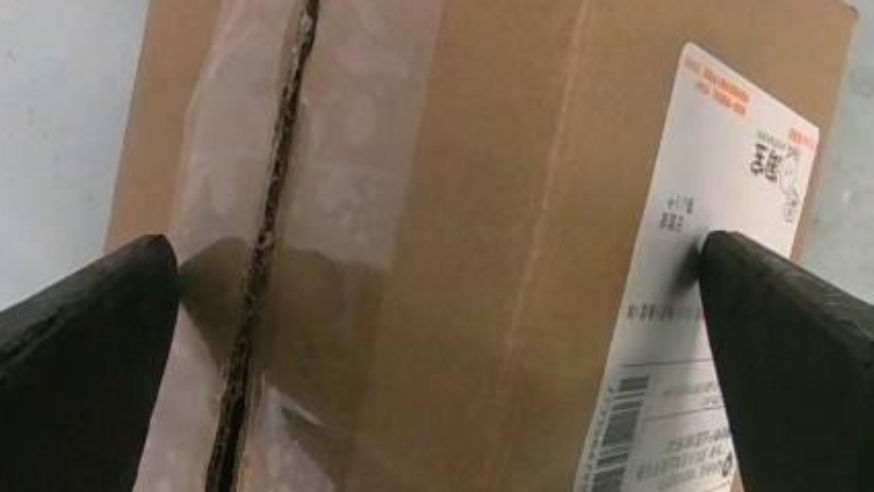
How far should you strafe to line up with the white label?
A. 37 millimetres to the right
B. 37 millimetres to the left
Answer: A. 37 millimetres to the right
How far does the camera sit from the white label?
A. 71 millimetres
B. 149 millimetres
C. 314 millimetres
D. 34 millimetres
Answer: B. 149 millimetres
